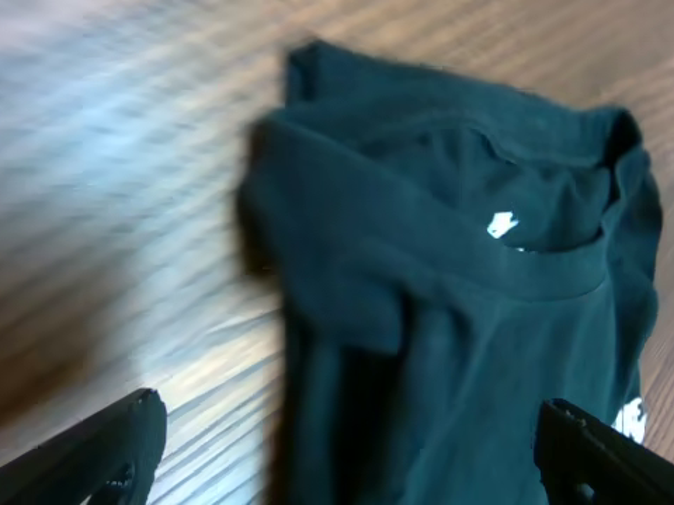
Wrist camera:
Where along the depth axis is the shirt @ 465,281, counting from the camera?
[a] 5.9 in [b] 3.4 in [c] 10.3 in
[a]
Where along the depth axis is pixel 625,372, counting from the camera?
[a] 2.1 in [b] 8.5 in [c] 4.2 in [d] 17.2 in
[b]
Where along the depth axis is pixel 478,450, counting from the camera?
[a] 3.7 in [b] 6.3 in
[b]
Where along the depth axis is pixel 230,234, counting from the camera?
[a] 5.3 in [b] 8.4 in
[a]
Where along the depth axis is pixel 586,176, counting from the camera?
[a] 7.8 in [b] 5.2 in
[a]
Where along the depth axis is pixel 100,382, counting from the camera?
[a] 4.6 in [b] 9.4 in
[a]
